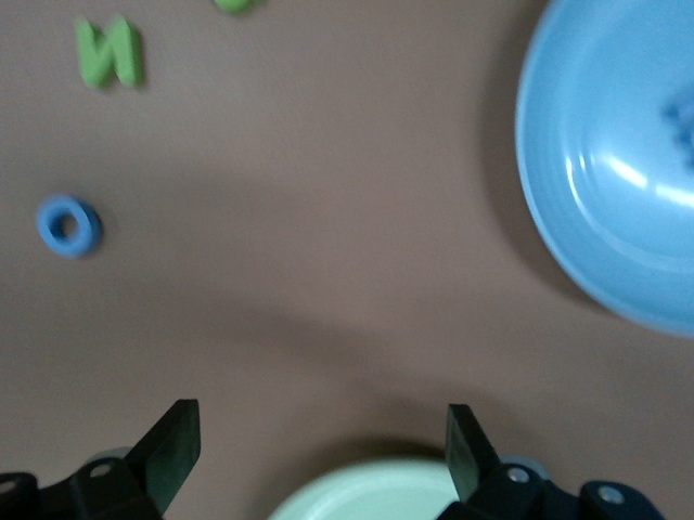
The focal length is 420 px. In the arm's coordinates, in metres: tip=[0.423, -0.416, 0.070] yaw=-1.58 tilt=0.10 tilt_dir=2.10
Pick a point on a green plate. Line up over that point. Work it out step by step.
Green plate: at (410, 488)
Going straight down, the gripper lands at: (344, 353)
Offset right in the image ≈ 0.037 m
Offset up in the image ≈ -0.079 m
Image right, in the arm's axes = (cos(yaw), sin(yaw)) = (cos(-1.58), sin(-1.58)) = (-0.009, -1.000)
Image up, in the arm's axes = (-sin(yaw), cos(yaw)) = (1.000, -0.009)
Move = offset right × image right + offset up × image up = 0.037 × (-0.009, -1.000) + (-0.079) × (1.000, -0.009) = (-0.079, -0.036) m
New position = tip + move = (0.423, -0.416) + (-0.079, -0.036) = (0.344, -0.452) m
Distance to move = √((-0.079)² + (-0.036)²) = 0.087 m
Lined up before moving (within 0.02 m)? 0.087 ≥ 0.02, so no
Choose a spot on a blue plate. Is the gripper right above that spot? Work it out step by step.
Blue plate: at (605, 107)
Going straight down, the gripper lands at: (344, 353)
Offset right in the image ≈ 0.131 m
Offset up in the image ≈ 0.129 m
Image right, in the arm's axes = (cos(yaw), sin(yaw)) = (cos(-1.58), sin(-1.58)) = (-0.009, -1.000)
Image up, in the arm's axes = (-sin(yaw), cos(yaw)) = (1.000, -0.009)
Move = offset right × image right + offset up × image up = 0.131 × (-0.009, -1.000) + 0.129 × (1.000, -0.009) = (0.128, -0.132) m
New position = tip + move = (0.423, -0.416) + (0.128, -0.132) = (0.551, -0.548) m
Distance to move = √(0.128² + (-0.132)²) = 0.184 m
Lined up (within 0.02 m)? 0.184 ≥ 0.02, so no
